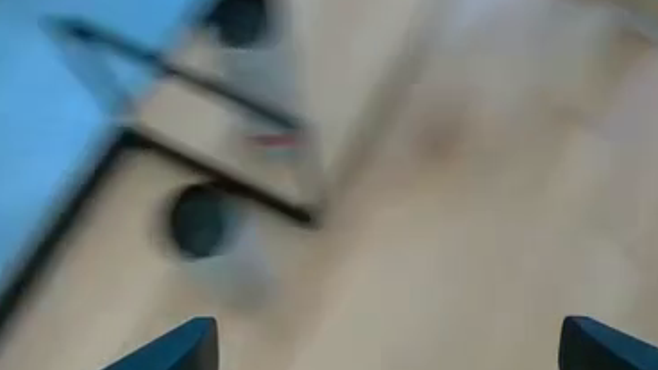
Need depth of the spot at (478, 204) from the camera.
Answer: 0.543 m
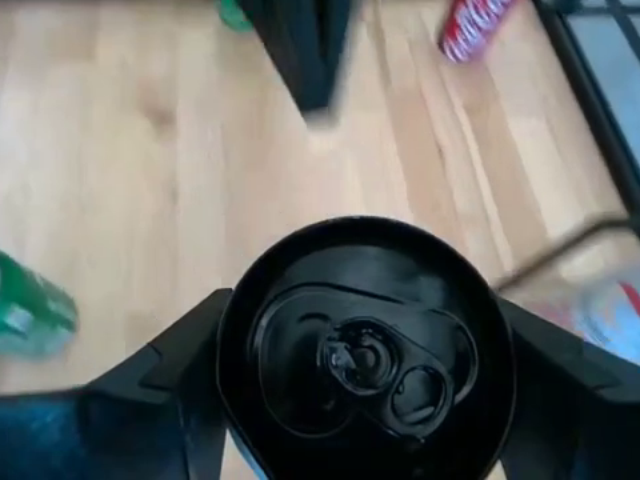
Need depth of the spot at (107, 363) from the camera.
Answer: 0.364 m
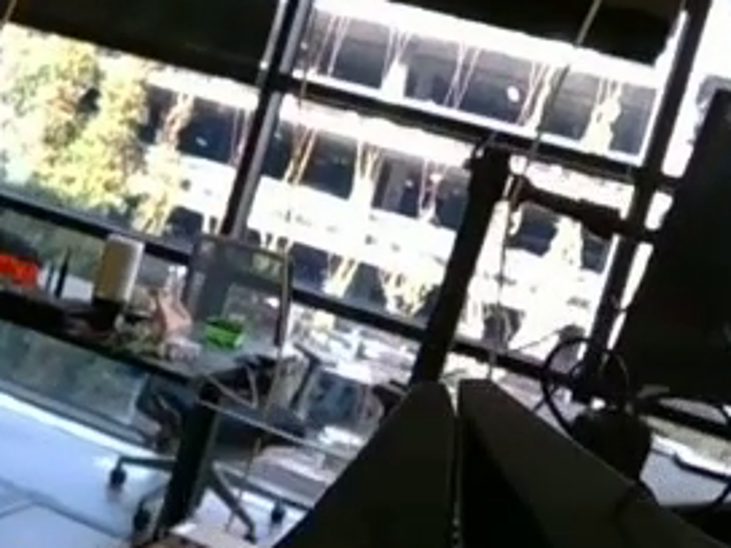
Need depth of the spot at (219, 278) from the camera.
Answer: 3.397 m
